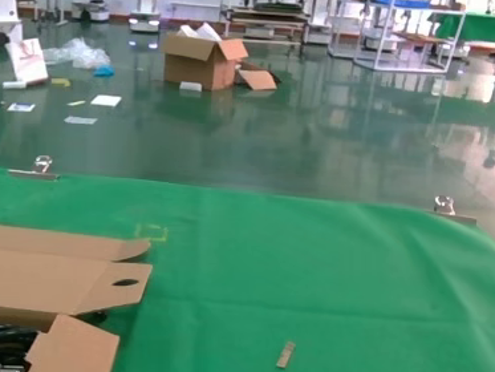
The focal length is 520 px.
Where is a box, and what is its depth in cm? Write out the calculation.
Location: (197, 60)
Edge pixels: (165, 60), (235, 65)
Size in pixels = √((235 − 165)² + (65 − 60)²) = 70 px
Actual size ≈ 56.8 cm
Distance = focal length × actual size / size in pixels = 520 × 56.8 / 70 = 421.9 cm
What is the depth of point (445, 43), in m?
5.250
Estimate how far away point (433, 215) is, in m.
0.719
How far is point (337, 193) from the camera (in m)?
2.718
